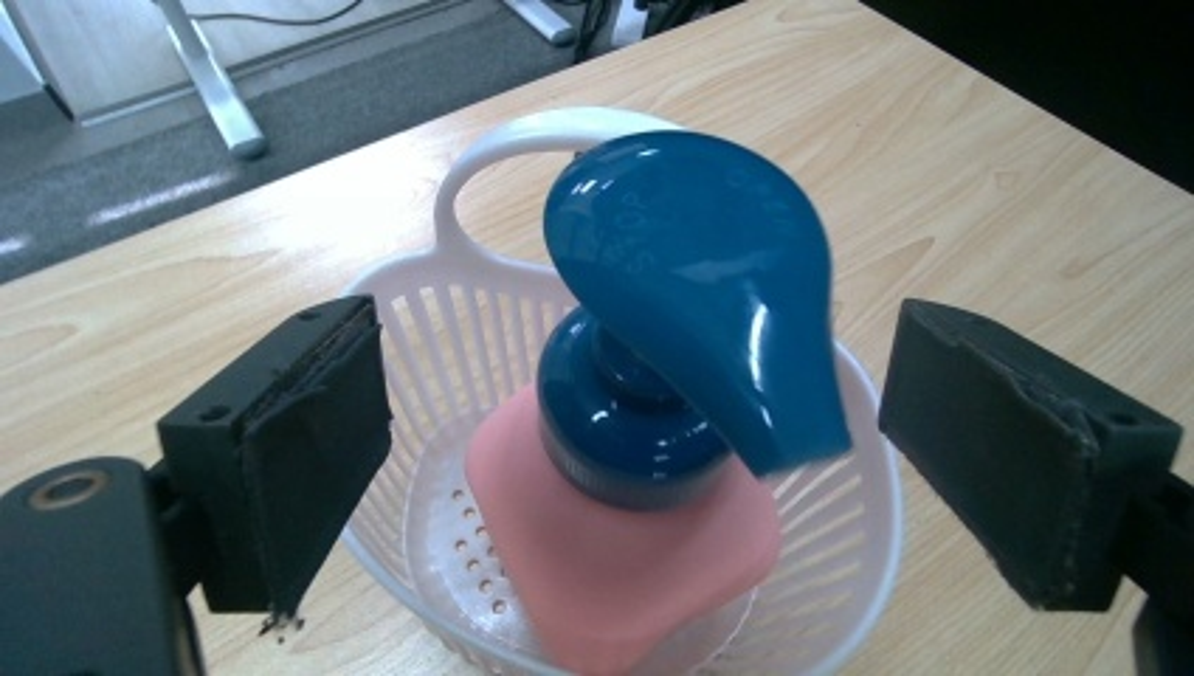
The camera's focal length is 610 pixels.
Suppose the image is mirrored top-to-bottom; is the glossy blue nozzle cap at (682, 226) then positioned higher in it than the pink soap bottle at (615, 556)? no
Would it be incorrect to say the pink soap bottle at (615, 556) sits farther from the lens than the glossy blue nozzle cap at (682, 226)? no
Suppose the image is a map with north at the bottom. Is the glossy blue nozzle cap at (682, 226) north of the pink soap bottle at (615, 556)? no
